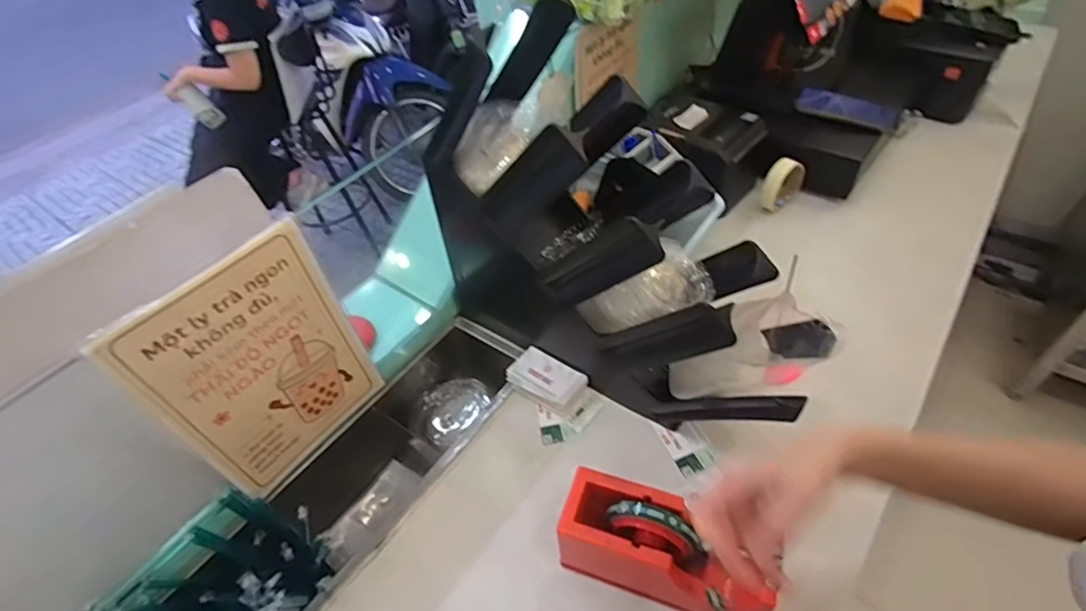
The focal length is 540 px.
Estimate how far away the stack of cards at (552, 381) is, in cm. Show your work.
Edge pixels: (516, 359), (583, 400)
Real size ≈ 10.6 cm
Apparent size = √((583 − 516)² + (400 − 359)²) = 79 px
Distance = focal length × real size ÷ apparent size = 540 × 10.6 ÷ 79 = 72.5 cm
